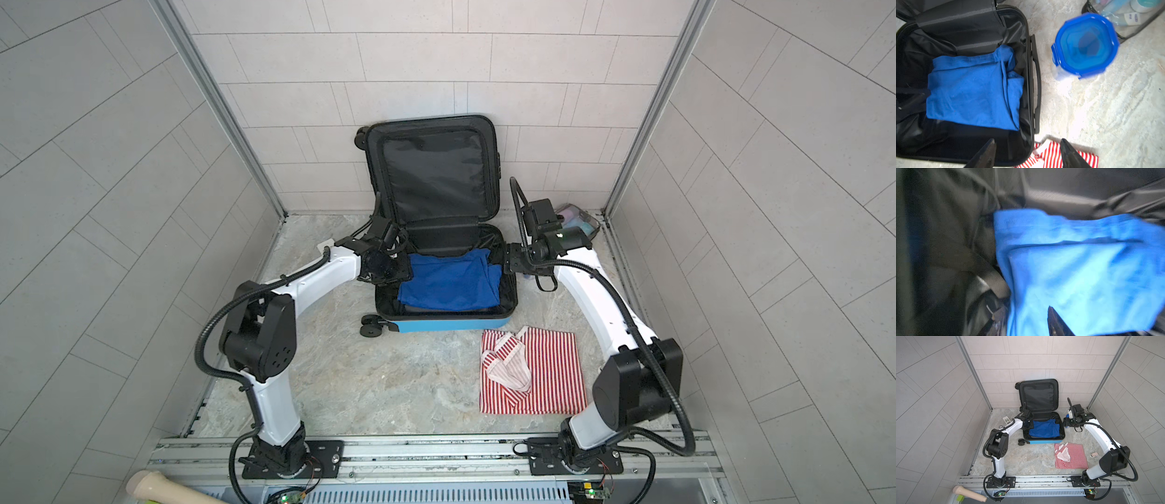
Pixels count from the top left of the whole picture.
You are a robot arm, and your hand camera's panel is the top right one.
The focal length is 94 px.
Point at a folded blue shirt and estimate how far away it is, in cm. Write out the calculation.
Pixel: (971, 90)
Edges: (971, 124), (978, 56)
Size in the image = √((978 − 971)² + (124 − 56)²) = 68 px
Actual size ≈ 19.3 cm
Depth = focal length × actual size ÷ size in the image = 94 × 19.3 ÷ 68 = 26.7 cm
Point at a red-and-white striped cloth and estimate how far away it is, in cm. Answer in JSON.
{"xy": [1050, 157], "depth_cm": 27.7}
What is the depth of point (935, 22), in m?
0.243
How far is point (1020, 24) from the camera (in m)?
0.229
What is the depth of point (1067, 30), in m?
0.147
